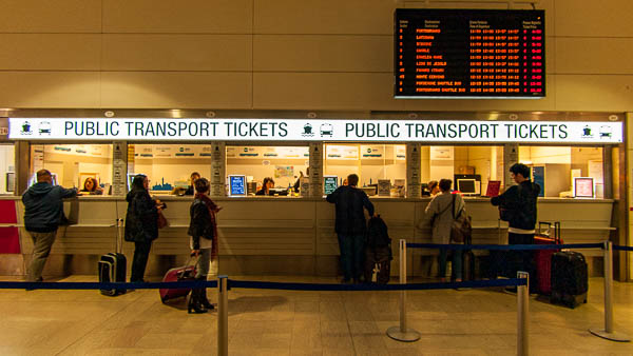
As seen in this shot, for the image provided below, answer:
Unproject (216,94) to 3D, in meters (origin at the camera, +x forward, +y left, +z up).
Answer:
(6.12, 1.60, 1.34)

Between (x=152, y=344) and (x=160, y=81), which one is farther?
(x=160, y=81)

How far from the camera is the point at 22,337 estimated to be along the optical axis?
389 centimetres

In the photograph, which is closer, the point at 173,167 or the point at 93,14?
the point at 93,14

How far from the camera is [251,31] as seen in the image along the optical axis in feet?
20.1

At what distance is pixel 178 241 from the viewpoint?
6.14 meters

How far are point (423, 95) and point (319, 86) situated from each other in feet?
5.37

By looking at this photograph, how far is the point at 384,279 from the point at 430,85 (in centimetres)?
292

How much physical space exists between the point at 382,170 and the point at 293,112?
4.21 meters

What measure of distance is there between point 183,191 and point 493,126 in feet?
17.0

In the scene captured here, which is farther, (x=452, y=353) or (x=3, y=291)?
(x=3, y=291)

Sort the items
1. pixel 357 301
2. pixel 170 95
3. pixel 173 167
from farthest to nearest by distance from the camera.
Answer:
pixel 173 167 → pixel 170 95 → pixel 357 301

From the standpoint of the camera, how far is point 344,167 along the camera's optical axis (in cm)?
980

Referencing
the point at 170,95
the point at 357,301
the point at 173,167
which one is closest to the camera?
the point at 357,301

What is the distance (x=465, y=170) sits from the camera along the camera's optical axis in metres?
9.55

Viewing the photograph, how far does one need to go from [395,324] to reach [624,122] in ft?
17.3

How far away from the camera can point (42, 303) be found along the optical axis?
491 cm

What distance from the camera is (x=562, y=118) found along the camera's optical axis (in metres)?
6.23

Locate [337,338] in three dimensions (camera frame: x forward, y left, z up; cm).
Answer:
(383, -21, -161)

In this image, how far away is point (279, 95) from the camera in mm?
6133

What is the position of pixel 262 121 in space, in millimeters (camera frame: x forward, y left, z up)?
(6145, 873, 906)

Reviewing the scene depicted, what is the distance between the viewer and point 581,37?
6207mm

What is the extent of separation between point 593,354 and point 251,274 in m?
4.48
